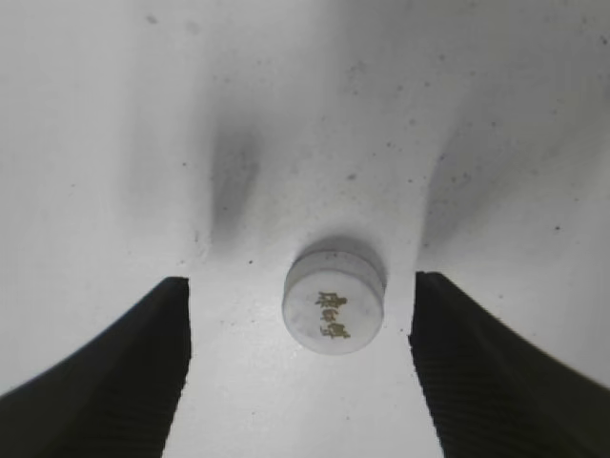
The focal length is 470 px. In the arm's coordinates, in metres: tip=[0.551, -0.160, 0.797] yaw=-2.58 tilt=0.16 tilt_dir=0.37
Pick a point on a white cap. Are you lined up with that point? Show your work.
White cap: at (334, 290)
Spot straight below the gripper: (307, 290)
Gap right in the image ~ 0.008 m
Gap up in the image ~ 0.001 m
Image right, in the arm's axes = (cos(yaw), sin(yaw)) = (cos(-2.58), sin(-2.58)) = (-0.846, -0.533)
Image up, in the arm's axes = (-sin(yaw), cos(yaw)) = (0.533, -0.846)
Move = gap right * image right + gap up * image up = 0.008 * (-0.846, -0.533) + 0.001 * (0.533, -0.846) = (-0.006, -0.005) m
New position = tip + move = (0.551, -0.160) + (-0.006, -0.005) = (0.545, -0.165) m
Length of the move = sqrt((-0.006)**2 + (-0.005)**2) = 0.008 m
Lined up (within 0.02 m)? 0.008 < 0.02, so yes
